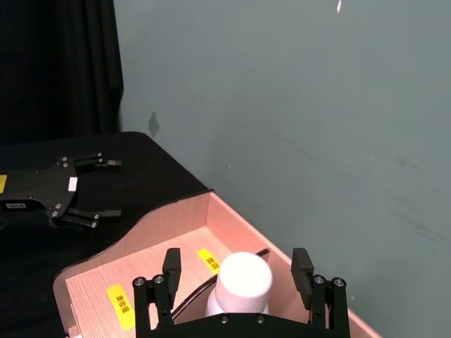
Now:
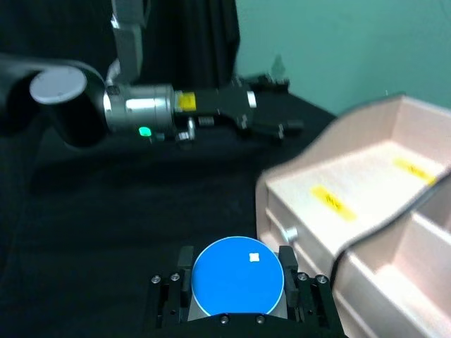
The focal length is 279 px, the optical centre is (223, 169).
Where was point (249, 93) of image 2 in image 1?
[71, 178]
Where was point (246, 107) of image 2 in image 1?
[65, 193]
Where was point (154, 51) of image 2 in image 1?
[23, 88]
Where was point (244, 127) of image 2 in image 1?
[54, 216]
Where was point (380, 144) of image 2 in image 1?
[195, 230]
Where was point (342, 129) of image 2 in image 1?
[151, 222]
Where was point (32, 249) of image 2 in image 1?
out of view
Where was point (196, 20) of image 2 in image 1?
[76, 65]
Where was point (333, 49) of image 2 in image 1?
[193, 121]
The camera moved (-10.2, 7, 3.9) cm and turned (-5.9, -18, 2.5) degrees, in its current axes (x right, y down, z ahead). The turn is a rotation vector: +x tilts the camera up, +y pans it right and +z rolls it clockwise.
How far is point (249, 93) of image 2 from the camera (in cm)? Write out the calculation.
Match in image 1: (71, 178)
Lens distortion: small
With the camera's turn undone = (71, 178) rotated by (5.9, 18, -2.5) degrees = (171, 154)
Parallax in x = 171 − 249 = -78 px
Pixels from centre = 171 − 223 = -52 px
Depth = (focal length × move right − pixels from centre × move ahead) / parallax = (279 × (-10.2) − (-52) × 3.9) / (-78) = (-2845.8 − (-202.8)) / (-78) = -2643 / (-78) = 33.9 cm
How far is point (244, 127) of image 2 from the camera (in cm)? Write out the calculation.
Match in image 1: (54, 216)
Lens distortion: small
With the camera's turn undone = (54, 216) rotated by (5.9, 18, -2.5) degrees = (160, 187)
Parallax in x = 160 − 244 = -84 px
Pixels from centre = 160 − 223 = -63 px
Depth = (focal length × move right − pixels from centre × move ahead) / parallax = (279 × (-10.2) − (-63) × 3.9) / (-84) = (-2845.8 − (-245.7)) / (-84) = -2600.1 / (-84) = 31.0 cm
